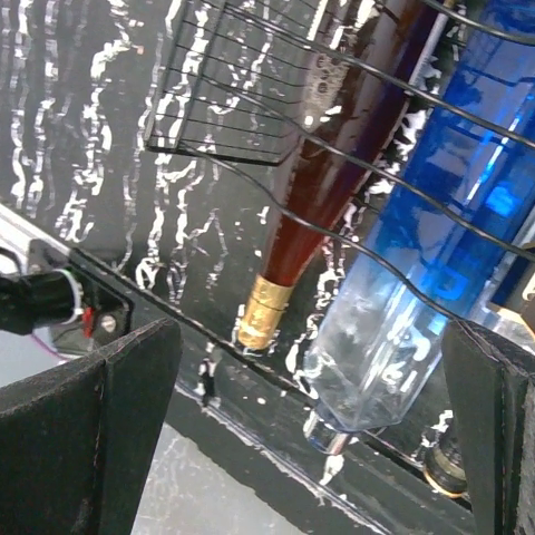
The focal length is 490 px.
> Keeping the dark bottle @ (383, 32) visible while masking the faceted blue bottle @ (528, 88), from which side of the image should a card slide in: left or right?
Right
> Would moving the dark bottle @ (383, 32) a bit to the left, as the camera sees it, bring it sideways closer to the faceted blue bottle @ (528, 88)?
No
